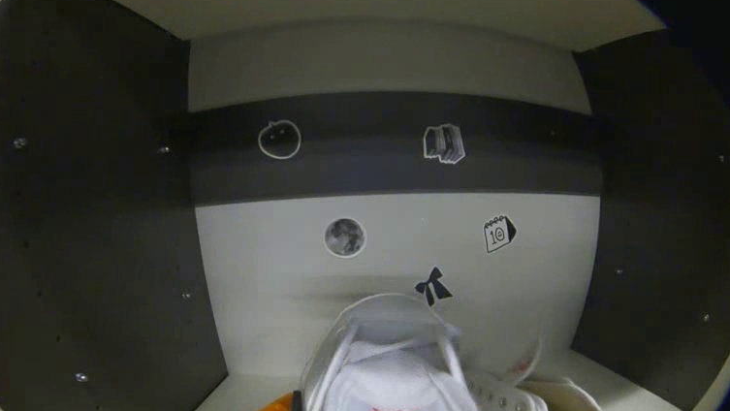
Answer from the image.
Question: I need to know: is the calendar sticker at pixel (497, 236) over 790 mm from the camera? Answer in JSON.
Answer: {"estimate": false}

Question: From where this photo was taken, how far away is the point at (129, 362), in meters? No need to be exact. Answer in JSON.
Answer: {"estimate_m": 0.15}

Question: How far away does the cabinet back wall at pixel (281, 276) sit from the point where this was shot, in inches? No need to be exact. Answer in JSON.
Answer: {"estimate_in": 12}

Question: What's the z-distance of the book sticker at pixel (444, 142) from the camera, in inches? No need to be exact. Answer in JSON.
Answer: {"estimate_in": 12}

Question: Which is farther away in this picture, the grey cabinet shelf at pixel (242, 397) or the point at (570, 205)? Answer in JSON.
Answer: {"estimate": "point at (570, 205)"}

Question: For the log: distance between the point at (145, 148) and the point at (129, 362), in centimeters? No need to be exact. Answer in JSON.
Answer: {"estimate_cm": 20}

